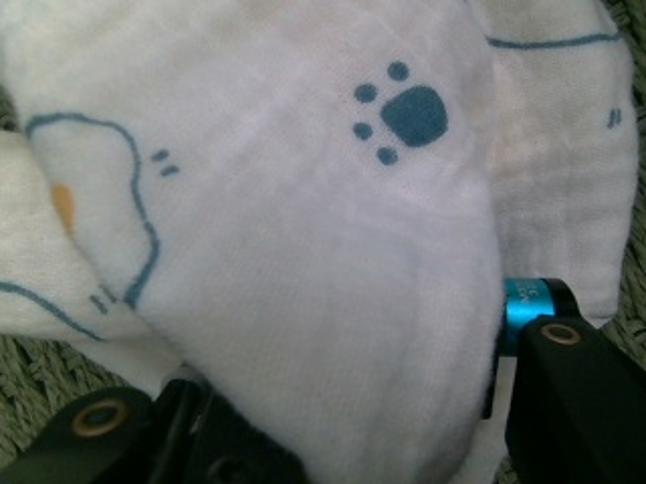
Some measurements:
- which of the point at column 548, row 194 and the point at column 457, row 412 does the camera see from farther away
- the point at column 548, row 194
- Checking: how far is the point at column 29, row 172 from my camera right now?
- 9.4 cm
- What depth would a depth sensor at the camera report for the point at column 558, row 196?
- 9.0 cm
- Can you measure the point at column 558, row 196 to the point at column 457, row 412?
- 5.2 cm
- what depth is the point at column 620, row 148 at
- 8.8 cm
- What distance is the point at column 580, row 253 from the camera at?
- 9.0 cm
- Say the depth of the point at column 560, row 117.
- 8.9 cm
